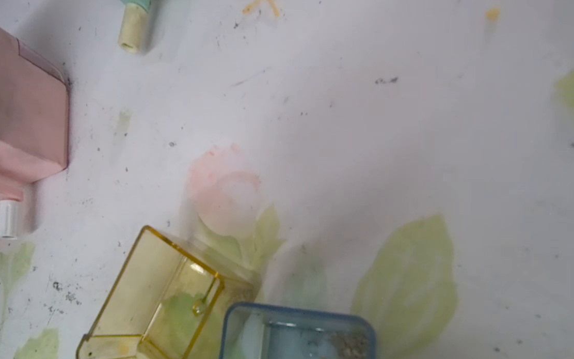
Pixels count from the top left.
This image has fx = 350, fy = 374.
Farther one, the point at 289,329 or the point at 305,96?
The point at 305,96
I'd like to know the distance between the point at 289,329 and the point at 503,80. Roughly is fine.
Roughly 0.11 metres
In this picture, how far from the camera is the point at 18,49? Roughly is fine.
Roughly 0.18 metres
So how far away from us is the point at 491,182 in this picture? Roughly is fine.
Roughly 0.12 metres
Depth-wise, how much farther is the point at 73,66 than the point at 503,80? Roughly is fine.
Roughly 0.09 metres
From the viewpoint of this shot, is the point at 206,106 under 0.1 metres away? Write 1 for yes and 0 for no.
0
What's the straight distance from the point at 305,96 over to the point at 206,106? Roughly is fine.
Roughly 0.05 metres
